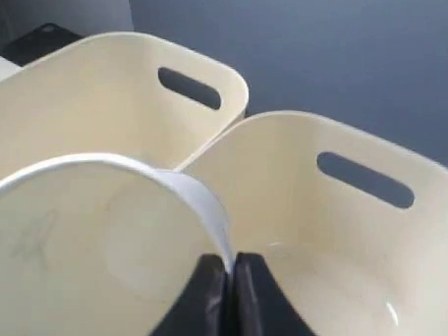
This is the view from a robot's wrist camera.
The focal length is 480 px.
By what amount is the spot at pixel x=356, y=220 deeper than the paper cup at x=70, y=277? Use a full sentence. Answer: Seen from the camera, the spot at pixel x=356, y=220 lies further off than the paper cup at x=70, y=277 by about 21.9 cm.
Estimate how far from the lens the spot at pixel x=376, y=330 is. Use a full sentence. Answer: Looking through the camera, the spot at pixel x=376, y=330 is about 37.0 cm away.
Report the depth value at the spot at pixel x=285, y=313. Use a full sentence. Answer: The spot at pixel x=285, y=313 has a depth from the camera of 8.8 cm.
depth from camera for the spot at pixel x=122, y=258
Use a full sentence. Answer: The spot at pixel x=122, y=258 is at a depth of 17.2 cm.
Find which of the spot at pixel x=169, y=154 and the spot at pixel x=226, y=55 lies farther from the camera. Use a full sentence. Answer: Comparing how far the spot at pixel x=169, y=154 and the spot at pixel x=226, y=55 are from the camera, the farther is the spot at pixel x=226, y=55.
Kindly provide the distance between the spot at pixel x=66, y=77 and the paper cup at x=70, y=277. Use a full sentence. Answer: The spot at pixel x=66, y=77 and the paper cup at x=70, y=277 are 32.3 cm apart.
